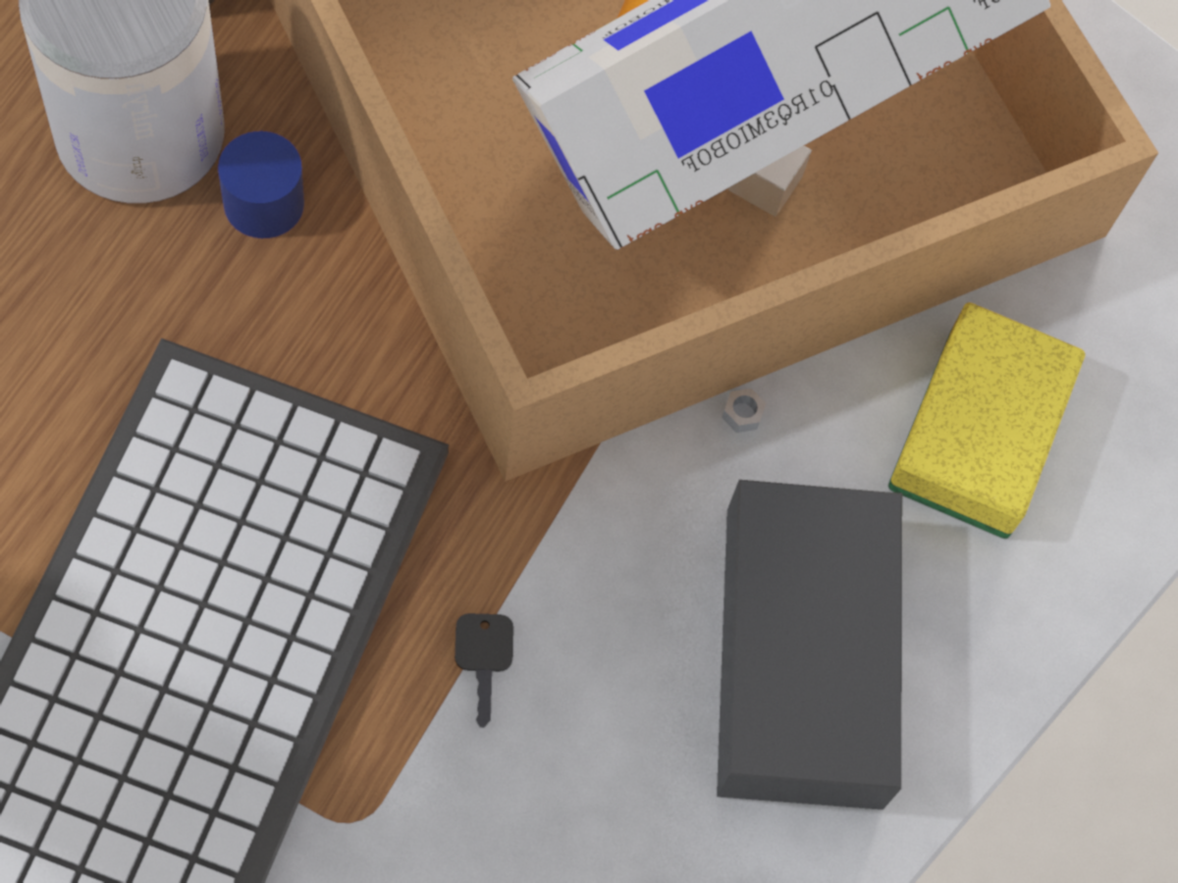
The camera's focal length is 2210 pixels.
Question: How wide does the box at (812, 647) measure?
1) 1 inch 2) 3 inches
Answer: 2) 3 inches

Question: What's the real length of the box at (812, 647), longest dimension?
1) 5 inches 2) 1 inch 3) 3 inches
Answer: 1) 5 inches

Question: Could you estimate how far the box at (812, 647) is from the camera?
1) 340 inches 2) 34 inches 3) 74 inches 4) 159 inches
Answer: 2) 34 inches

